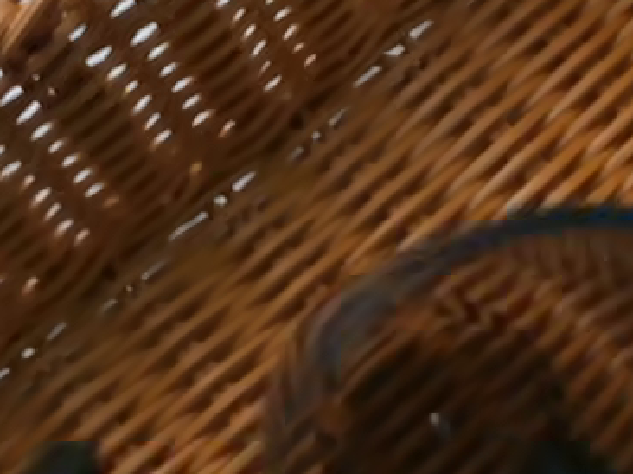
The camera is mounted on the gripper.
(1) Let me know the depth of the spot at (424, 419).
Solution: about 23 cm
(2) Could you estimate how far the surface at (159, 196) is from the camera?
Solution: about 23 cm
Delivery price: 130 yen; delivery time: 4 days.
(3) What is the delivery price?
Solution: The delivery price is 130 yen.
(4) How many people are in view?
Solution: None.
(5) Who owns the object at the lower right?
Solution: I can't tell who owns it from the photo.
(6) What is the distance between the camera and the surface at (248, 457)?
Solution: about 23 cm
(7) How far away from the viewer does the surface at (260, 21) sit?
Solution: about 22 cm
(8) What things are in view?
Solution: There is a brown woven wicker surface with small gaps, a curved dark bluish rim at the lower right, and a dark shape at the bottom left.
